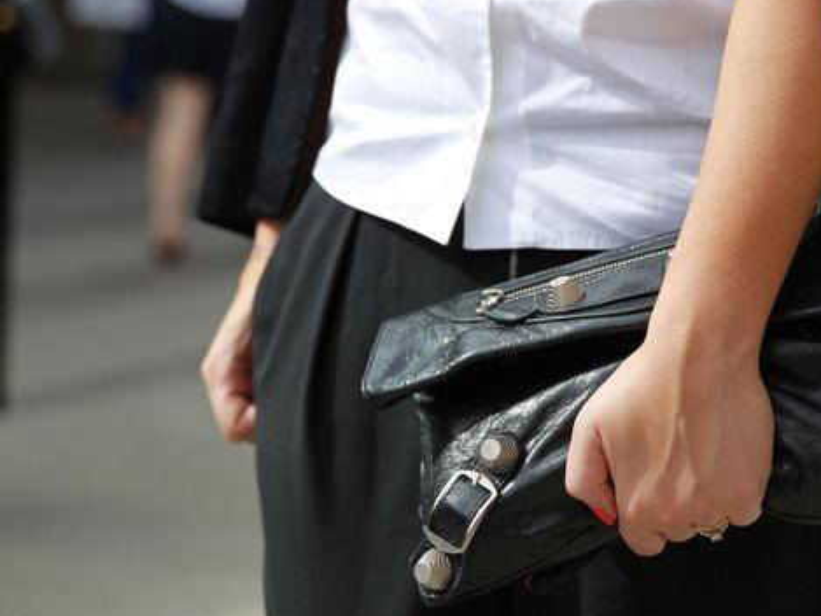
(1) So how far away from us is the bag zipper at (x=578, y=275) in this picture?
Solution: The bag zipper at (x=578, y=275) sits about 1.443 m away.
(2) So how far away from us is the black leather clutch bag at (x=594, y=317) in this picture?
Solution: The black leather clutch bag at (x=594, y=317) sits about 1.424 m away.
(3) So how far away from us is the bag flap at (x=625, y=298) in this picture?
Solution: The bag flap at (x=625, y=298) sits about 1.426 m away.
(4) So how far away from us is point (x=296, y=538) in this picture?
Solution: Point (x=296, y=538) sits about 1.592 m away.
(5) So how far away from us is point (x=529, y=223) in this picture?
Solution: Point (x=529, y=223) sits about 1.517 m away.
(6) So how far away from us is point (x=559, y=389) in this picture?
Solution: Point (x=559, y=389) sits about 1.431 m away.
